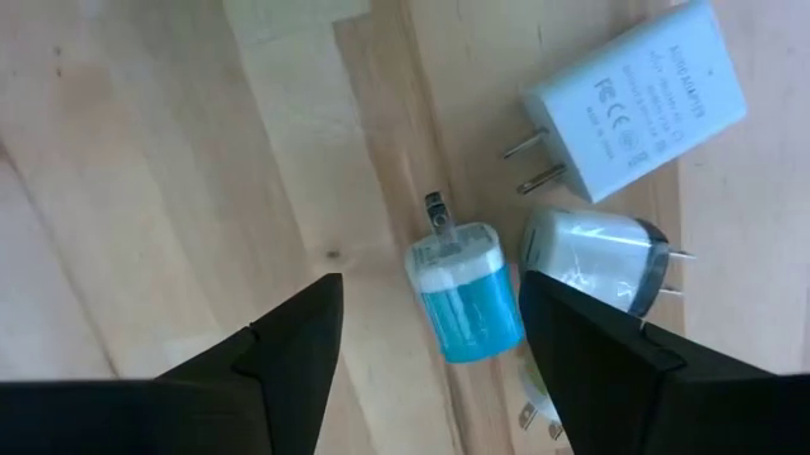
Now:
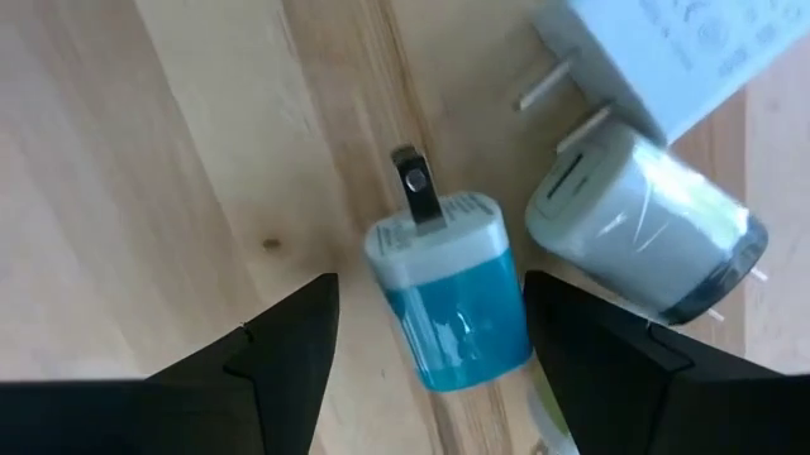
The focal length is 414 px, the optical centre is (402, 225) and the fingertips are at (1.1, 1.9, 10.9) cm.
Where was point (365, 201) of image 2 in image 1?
[403, 225]
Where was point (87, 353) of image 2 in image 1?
[185, 328]
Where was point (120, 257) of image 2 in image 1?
[219, 259]
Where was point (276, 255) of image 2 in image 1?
[336, 263]
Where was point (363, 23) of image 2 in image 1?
[409, 100]
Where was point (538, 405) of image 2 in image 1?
[526, 375]
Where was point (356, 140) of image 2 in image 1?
[399, 181]
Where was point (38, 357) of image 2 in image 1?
[148, 330]
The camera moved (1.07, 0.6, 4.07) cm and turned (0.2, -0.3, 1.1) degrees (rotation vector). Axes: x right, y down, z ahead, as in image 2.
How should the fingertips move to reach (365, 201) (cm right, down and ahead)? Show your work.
Same point in image 1: (403, 225)
Lens distortion: small
Corrected for the turn = (403, 225) rotated by (-0.2, 0.3, -1.1) degrees = (405, 226)
Shift in x = 405 - 365 = 40 px
Pixels from centre = 405 - 402 = 3 px
Depth = (focal length · move right - pixels from centre · move ahead) / shift = (414 · 1.07 - 3 · 4.07) / 40 = (442.98 - 12.21) / 40 = 430.77 / 40 = 10.8 cm
Right of the camera = (x - centre x) · depth / focal length = (365 - 402) · 10.8 / 414 = -1.0 cm
Down from the camera = (y - centre y) · depth / focal length = (201 - 225) · 10.8 / 414 = -0.6 cm
From the fingertips = (right, down, depth) - fingertips = (-1.0, -0.6, 10.8) - (1.1, 1.9, 10.9) = (-2.1, -2.5, -0.1) cm
Would the fingertips close on that exact spot? no
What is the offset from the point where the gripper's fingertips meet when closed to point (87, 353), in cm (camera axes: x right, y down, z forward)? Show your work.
Same point in image 1: (185, 328)
Lens distortion: small
Corrected for the turn = (185, 328) rotated by (-0.2, 0.3, -1.1) degrees = (190, 333)
Shift in x = 190 - 87 = 103 px
Pixels from centre = 190 - 402 = -212 px
Depth = (focal length · move right - pixels from centre · move ahead) / shift = (414 · 1.07 - (-212) · 4.07) / 103 = (442.98 - (-862.84)) / 103 = 1305.82 / 103 = 12.7 cm
Right of the camera ≈ -9.8 cm
Down from the camera ≈ 4.0 cm
From the fingertips = (right, down, depth) - fingertips = (-9.8, 4.0, 12.7) - (1.1, 1.9, 10.9) = (-10.9, 2.1, 1.8) cm
Would the fingertips close on that exact spot? no
